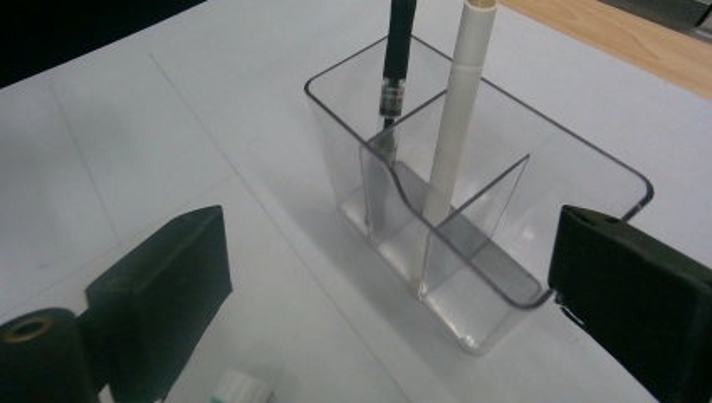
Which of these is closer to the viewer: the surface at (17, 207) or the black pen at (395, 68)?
black pen at (395, 68)

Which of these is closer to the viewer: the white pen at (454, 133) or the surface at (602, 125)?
white pen at (454, 133)

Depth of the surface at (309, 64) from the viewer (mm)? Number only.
332

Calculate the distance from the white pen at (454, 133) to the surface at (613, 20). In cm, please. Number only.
32.5

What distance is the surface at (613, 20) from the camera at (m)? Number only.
0.356

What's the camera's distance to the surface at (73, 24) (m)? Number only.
0.406

